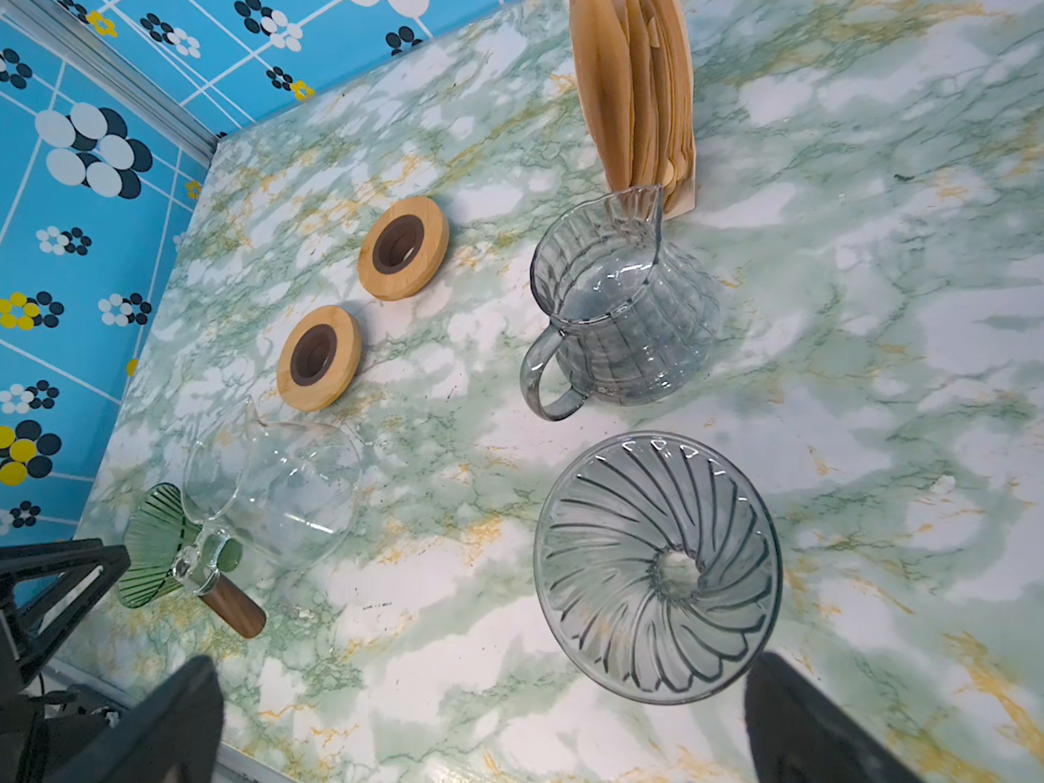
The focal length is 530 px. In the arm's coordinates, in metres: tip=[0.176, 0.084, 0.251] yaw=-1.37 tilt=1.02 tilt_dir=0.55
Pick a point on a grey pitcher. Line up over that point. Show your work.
Grey pitcher: at (616, 361)
Spot straight below the gripper: (697, 665)
Offset right in the image ~ -0.010 m
Offset up in the image ~ 0.149 m
Image right, in the arm's axes = (cos(yaw), sin(yaw)) = (cos(-1.37), sin(-1.37)) = (0.199, -0.980)
Image up, in the arm's axes = (-sin(yaw), cos(yaw)) = (0.980, 0.199)
Move = offset right * image right + offset up * image up = -0.010 * (0.199, -0.980) + 0.149 * (0.980, 0.199) = (0.144, 0.039) m
New position = tip + move = (0.176, 0.084) + (0.144, 0.039) = (0.320, 0.123) m
Distance to move = sqrt(0.144**2 + 0.039**2) = 0.149 m
Lined up before moving (within 0.02 m)? 0.149 >= 0.02, so no
